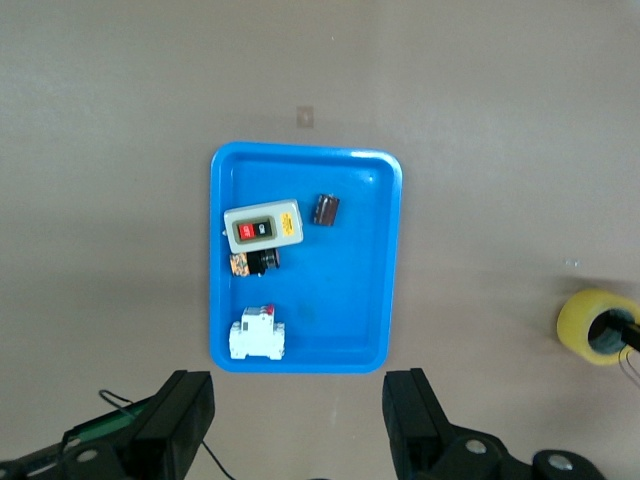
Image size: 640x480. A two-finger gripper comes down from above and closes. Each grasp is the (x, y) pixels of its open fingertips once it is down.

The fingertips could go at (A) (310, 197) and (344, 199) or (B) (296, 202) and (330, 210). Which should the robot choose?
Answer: A

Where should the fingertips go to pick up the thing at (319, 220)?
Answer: [[309, 205], [342, 213]]

